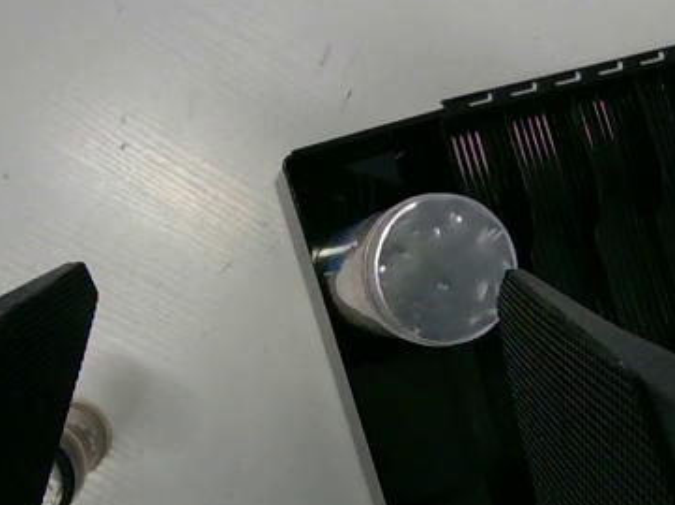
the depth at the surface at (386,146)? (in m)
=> 0.41 metres.
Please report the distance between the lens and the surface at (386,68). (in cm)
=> 43 centimetres.
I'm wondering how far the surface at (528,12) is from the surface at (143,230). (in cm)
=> 27 centimetres.
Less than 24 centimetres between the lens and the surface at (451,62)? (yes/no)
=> No.
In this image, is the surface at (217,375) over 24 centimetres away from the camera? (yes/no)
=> Yes.
